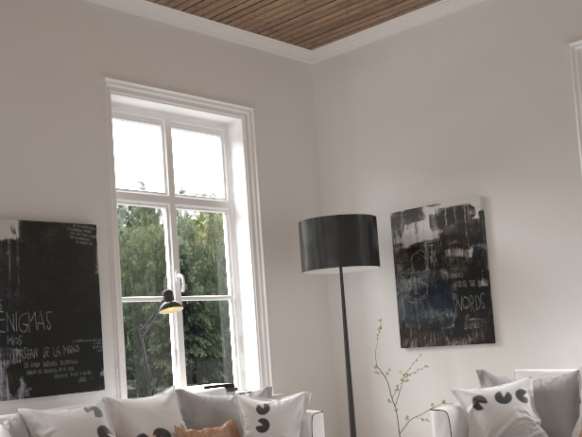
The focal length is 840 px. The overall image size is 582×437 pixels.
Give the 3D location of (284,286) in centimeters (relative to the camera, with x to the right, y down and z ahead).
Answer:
(-4, 46, 571)

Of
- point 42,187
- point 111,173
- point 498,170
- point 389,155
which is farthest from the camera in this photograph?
point 389,155

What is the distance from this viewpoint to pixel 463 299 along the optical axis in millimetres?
5229

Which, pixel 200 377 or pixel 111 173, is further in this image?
pixel 200 377

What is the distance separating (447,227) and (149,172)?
75.2 inches

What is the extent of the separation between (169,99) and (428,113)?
5.50 feet

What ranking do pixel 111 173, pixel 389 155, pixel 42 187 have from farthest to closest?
pixel 389 155
pixel 111 173
pixel 42 187

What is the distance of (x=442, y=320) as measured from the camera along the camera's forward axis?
5.32 m

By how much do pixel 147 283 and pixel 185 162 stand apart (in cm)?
87

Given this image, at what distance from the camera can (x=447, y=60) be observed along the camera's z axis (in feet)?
17.9

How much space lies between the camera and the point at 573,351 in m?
4.76

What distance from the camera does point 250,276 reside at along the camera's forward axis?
5554 mm

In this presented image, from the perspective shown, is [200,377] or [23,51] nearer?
[23,51]

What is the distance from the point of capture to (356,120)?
19.5 ft

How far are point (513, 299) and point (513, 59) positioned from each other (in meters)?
1.45

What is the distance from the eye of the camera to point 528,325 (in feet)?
16.3

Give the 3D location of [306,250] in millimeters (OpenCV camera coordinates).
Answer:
(97, 198, 5210)

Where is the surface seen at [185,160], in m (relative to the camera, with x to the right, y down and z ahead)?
(-0.69, -0.38, 5.50)

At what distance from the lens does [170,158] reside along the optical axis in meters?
5.37

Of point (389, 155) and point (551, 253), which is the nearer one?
point (551, 253)

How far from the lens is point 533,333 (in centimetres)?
494

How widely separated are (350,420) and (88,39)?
2763 mm

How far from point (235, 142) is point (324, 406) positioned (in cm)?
193
